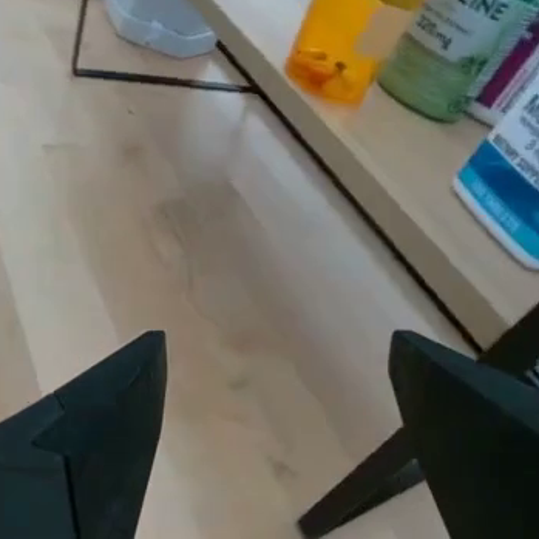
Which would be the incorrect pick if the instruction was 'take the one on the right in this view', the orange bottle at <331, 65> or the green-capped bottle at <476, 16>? the orange bottle
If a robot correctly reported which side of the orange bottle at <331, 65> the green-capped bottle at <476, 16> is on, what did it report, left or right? right
